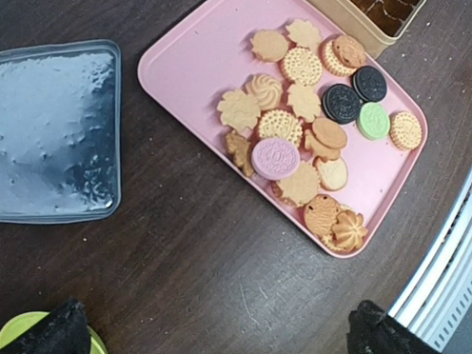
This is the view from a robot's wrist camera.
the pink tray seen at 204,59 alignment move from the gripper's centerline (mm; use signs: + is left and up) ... (16, 46)
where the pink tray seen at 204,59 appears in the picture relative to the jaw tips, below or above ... above
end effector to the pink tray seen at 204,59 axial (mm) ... 281
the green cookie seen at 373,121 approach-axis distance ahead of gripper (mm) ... 262
